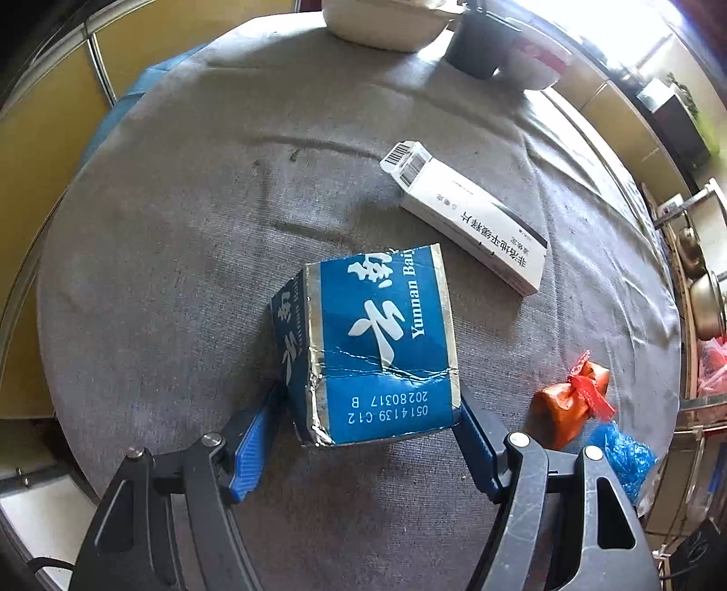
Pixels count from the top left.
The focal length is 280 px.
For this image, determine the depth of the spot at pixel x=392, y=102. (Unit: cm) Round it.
19 centimeters
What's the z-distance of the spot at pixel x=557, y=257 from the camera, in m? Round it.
0.18 meters
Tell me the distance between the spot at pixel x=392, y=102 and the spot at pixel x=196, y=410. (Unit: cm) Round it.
26 centimeters
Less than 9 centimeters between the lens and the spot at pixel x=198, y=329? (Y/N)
N
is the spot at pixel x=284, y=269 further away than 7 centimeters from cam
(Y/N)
Y
